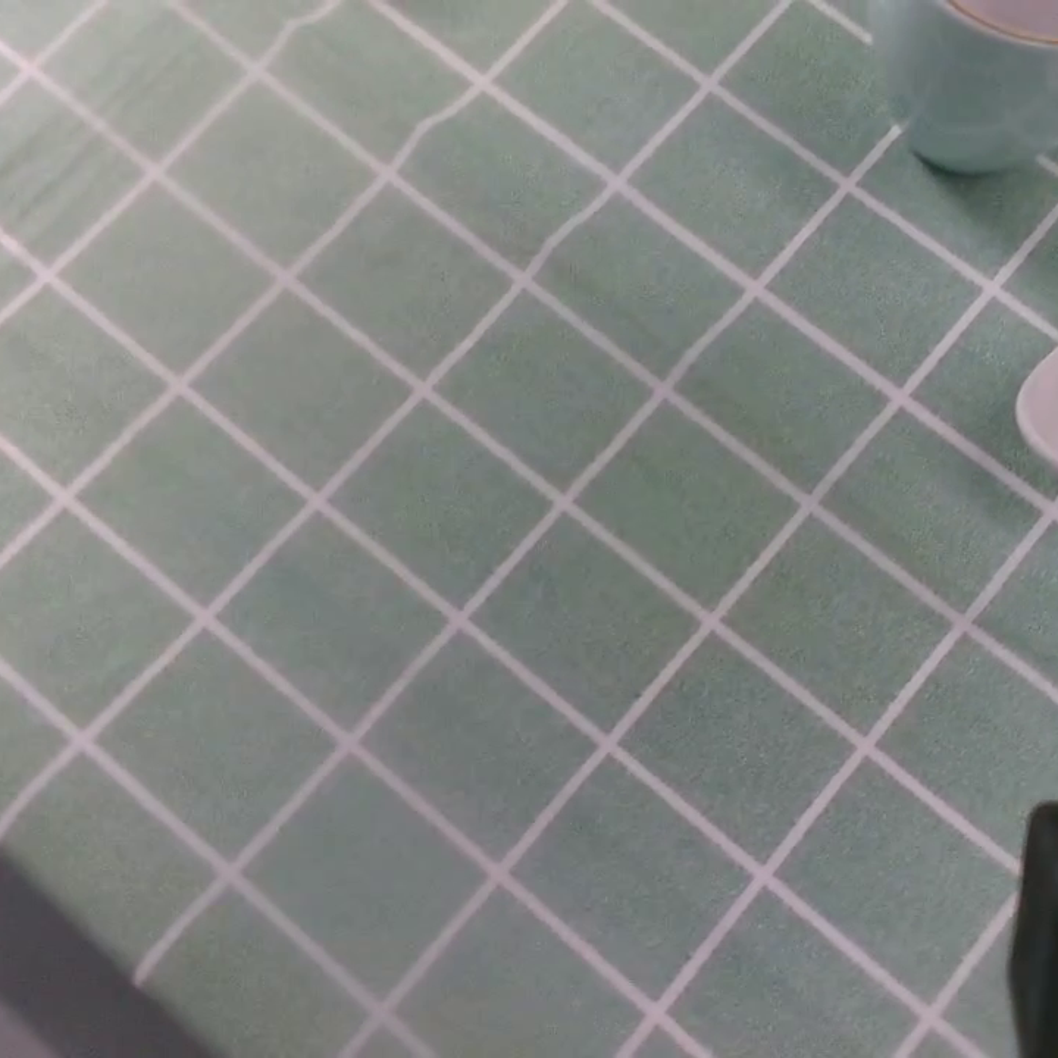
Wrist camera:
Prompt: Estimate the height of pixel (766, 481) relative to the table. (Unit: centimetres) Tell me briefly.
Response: Its height is 0.0 cm.

